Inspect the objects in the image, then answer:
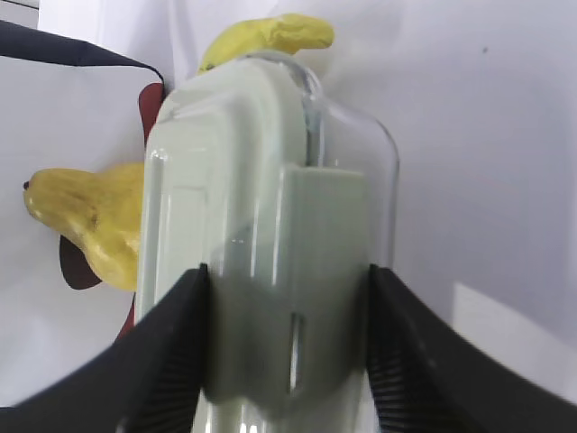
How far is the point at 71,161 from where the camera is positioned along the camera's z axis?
26.2 centimetres

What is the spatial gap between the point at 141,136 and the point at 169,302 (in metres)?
0.222

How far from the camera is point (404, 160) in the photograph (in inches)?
6.18

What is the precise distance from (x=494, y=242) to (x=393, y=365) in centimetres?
5.9

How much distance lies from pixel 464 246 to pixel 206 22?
0.220 metres

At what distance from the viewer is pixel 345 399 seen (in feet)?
0.340

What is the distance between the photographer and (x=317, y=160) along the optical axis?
0.105 metres

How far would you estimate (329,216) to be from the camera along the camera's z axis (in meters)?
0.100

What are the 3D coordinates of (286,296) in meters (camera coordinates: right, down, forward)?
(-0.001, 0.021, 0.096)

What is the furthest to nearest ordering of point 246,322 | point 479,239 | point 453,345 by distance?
point 479,239, point 246,322, point 453,345

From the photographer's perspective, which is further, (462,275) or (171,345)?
(462,275)

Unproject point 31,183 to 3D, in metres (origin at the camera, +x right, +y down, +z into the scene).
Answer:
(-0.131, -0.008, 0.225)

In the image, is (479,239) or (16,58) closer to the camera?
(479,239)

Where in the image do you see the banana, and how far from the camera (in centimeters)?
[271, 37], 17.8 centimeters

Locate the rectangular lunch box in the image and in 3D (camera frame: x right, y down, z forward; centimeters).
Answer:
(271, 226), at (-0.4, 0.6, 9.8)

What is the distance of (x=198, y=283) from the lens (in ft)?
0.337

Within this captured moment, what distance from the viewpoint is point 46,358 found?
272mm

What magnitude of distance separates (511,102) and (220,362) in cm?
10.7

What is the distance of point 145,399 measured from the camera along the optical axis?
64 millimetres
